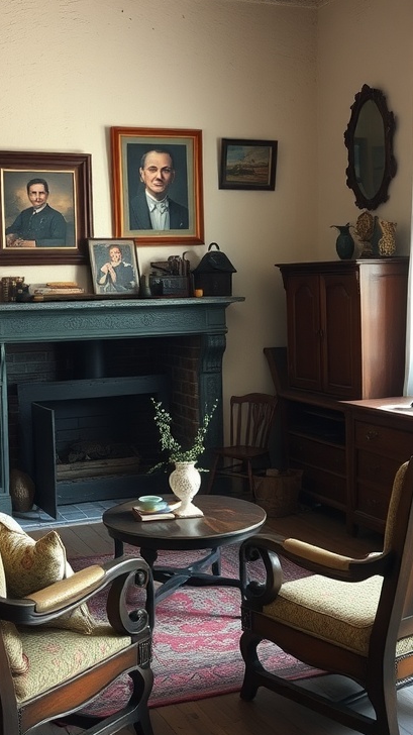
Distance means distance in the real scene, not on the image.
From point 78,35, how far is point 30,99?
0.56 metres

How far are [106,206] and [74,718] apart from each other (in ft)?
12.6

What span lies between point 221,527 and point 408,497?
132 cm

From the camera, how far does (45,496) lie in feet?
19.3

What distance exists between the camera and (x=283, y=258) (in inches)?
265

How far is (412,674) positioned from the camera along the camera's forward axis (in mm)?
2908

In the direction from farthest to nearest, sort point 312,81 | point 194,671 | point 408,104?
point 312,81, point 408,104, point 194,671

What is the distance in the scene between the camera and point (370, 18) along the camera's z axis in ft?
19.8

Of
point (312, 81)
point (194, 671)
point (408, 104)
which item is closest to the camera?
point (194, 671)

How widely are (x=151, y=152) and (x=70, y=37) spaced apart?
3.05 ft

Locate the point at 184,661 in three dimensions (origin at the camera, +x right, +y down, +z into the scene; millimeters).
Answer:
(-91, 1207, 3656)

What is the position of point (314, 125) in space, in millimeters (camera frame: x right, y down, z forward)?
(820, -1837, 6760)

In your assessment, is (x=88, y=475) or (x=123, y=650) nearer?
(x=123, y=650)

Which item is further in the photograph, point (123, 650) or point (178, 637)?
point (178, 637)

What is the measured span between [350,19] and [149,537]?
13.9 feet

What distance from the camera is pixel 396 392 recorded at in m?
5.58

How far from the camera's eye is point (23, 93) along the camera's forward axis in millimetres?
5854

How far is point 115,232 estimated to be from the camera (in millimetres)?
6142

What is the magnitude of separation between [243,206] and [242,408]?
58.8 inches

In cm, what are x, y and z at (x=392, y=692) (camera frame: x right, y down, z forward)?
(58, 102, 281)

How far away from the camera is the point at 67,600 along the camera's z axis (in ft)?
8.65

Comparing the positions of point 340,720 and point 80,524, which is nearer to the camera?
point 340,720

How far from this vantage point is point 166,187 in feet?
20.6
